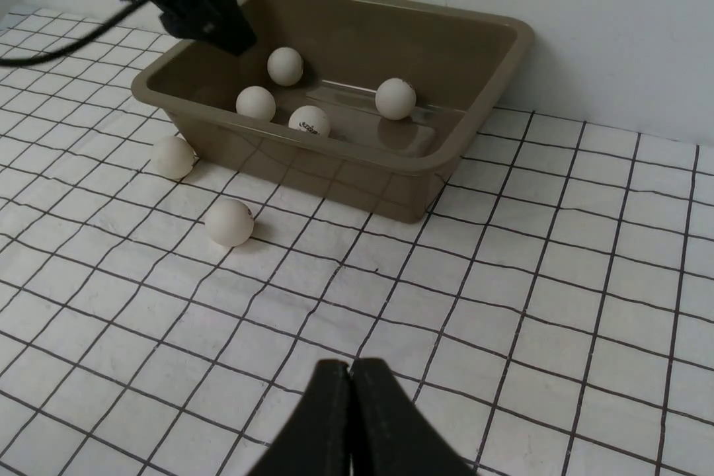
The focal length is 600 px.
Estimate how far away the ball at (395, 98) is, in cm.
57.1
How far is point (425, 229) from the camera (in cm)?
51.2
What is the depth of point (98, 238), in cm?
54.9
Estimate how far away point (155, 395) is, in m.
0.429
